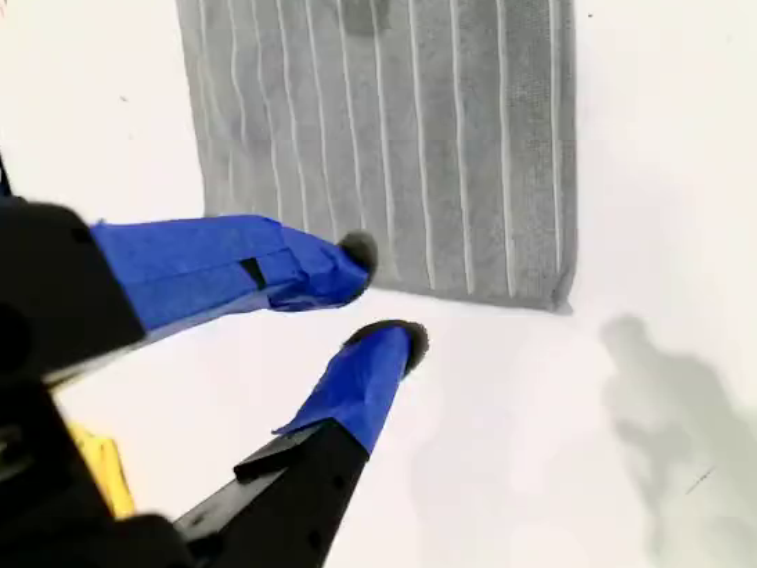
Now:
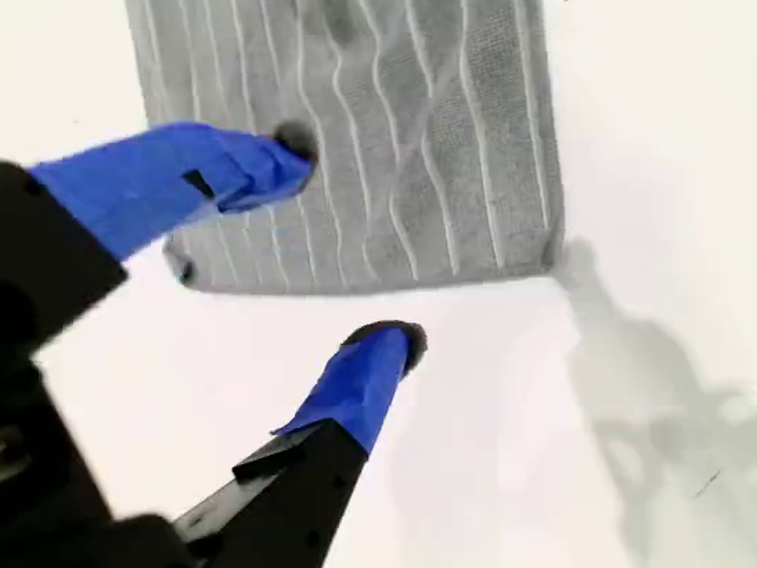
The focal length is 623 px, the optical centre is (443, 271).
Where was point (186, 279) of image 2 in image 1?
hidden
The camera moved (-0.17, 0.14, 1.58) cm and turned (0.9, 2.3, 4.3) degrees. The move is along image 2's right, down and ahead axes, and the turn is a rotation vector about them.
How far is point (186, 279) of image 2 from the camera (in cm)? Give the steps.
Match in image 1: hidden, so can't triangulate
Depth ~ 40.4 cm
